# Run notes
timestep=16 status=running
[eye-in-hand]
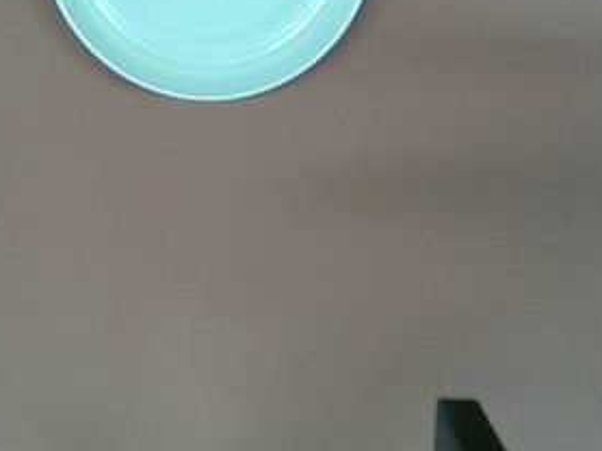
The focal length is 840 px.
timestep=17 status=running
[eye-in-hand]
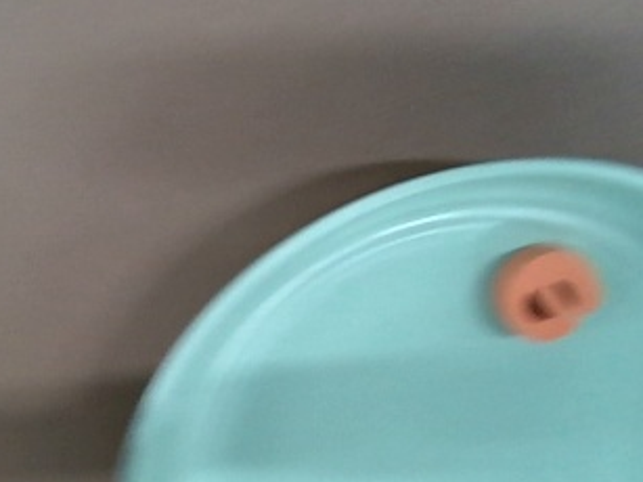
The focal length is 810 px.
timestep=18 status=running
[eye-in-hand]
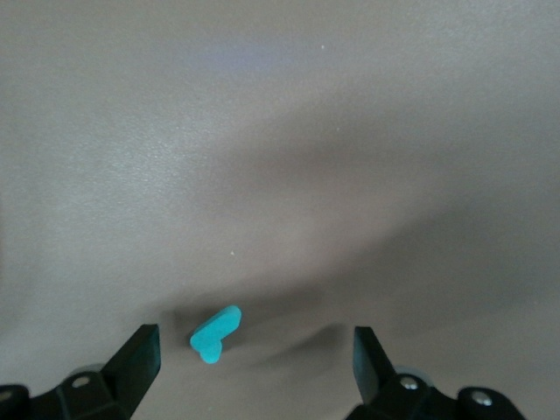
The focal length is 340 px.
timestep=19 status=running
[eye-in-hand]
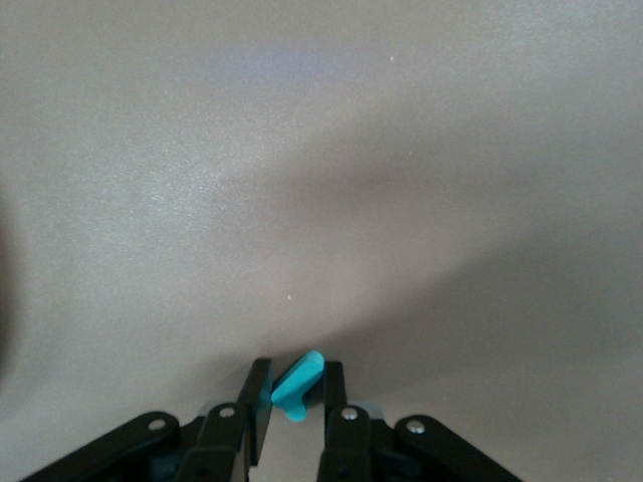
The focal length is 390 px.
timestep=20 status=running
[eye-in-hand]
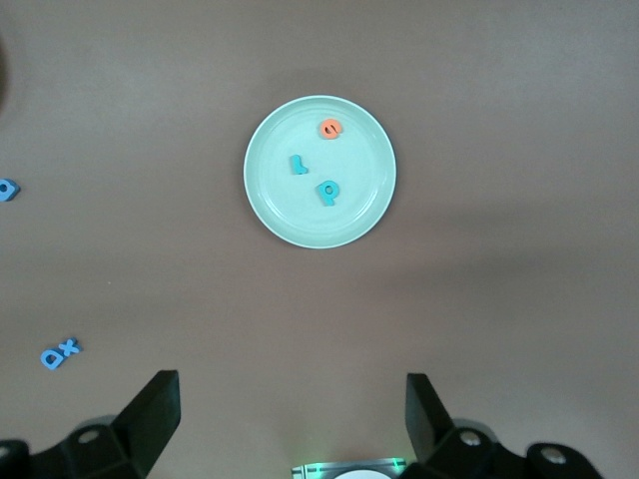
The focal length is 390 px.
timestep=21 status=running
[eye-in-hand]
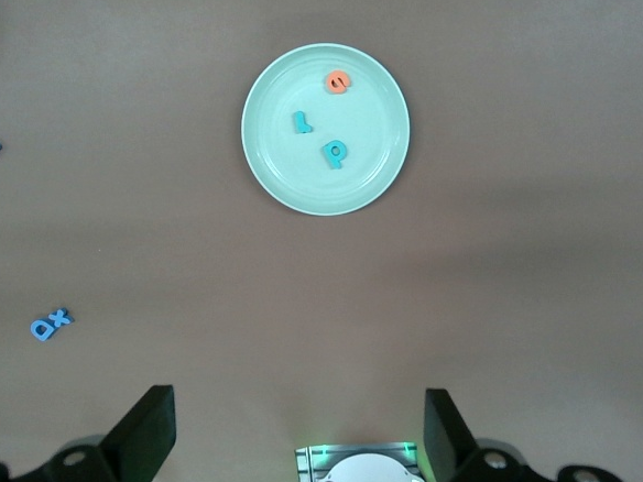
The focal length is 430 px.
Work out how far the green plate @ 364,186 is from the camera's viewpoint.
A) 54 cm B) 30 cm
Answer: A)
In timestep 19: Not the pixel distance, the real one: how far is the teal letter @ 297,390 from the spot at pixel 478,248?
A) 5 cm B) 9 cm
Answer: B)
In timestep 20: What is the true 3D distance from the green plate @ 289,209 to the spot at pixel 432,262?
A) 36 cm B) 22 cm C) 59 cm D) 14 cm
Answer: B)
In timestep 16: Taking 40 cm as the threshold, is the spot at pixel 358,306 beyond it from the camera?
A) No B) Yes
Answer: B)
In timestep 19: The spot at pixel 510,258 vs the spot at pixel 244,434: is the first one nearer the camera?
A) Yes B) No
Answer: B)
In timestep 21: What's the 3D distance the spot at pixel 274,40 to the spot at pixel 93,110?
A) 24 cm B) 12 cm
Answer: A)
